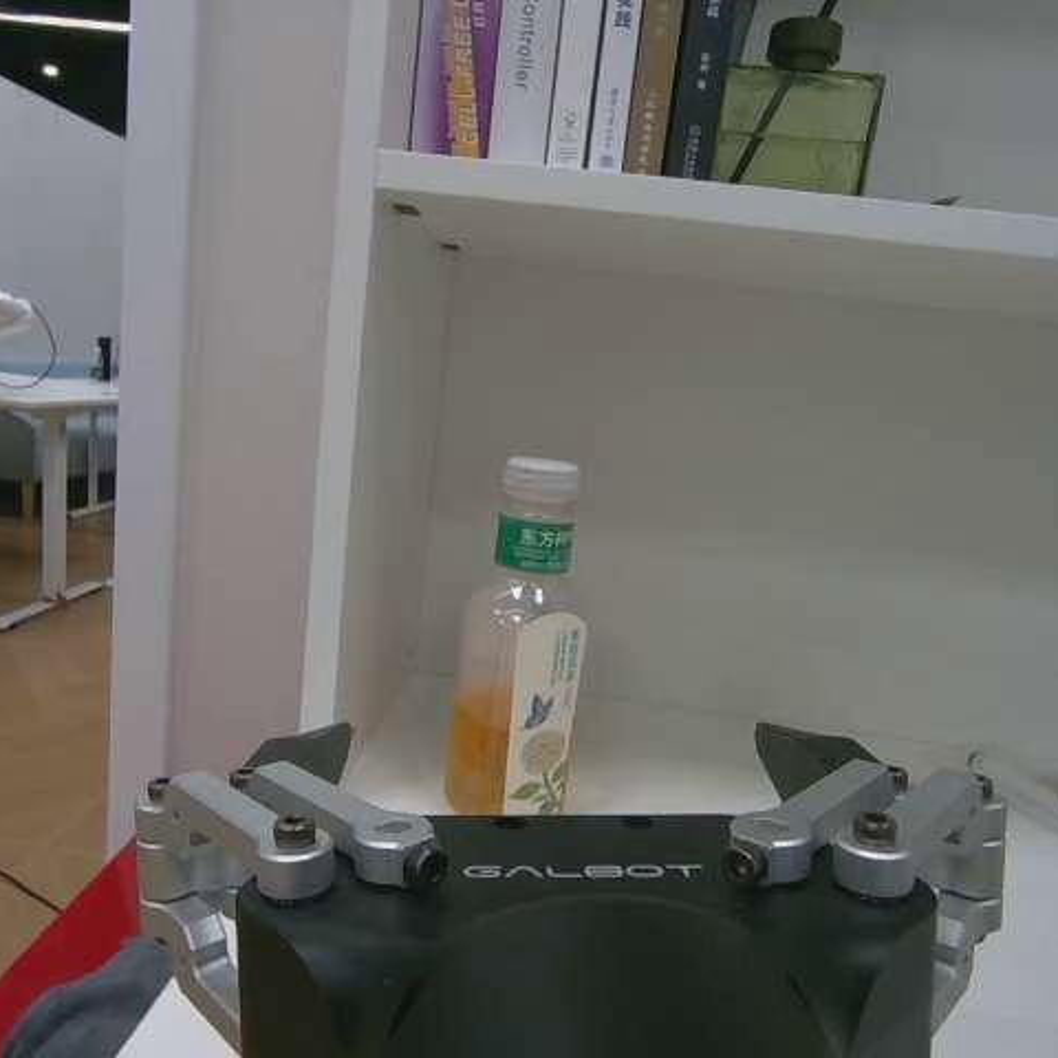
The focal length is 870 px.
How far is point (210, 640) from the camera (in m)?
0.741
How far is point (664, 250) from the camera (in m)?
0.501
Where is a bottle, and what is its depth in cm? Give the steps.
Pixel: (523, 629)
Edge pixels: (464, 631), (582, 645)
Size in pixels = √((582 − 464)² + (645 − 631)²) = 119 px
Actual size ≈ 6.4 cm
Distance = focal length × actual size ÷ size in pixels = 870 × 6.4 ÷ 119 = 46.8 cm
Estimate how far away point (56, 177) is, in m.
4.649
